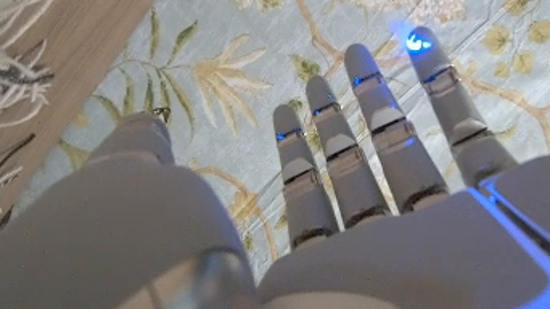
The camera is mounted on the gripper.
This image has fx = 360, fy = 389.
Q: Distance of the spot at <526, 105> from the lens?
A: Roughly 0.406 meters from the viewpoint.
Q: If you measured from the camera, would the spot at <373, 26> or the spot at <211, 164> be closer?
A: The spot at <373, 26>, by the look of it.
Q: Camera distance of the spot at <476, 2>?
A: Maybe 0.400 meters.
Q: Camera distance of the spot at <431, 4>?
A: That's 0.410 meters.
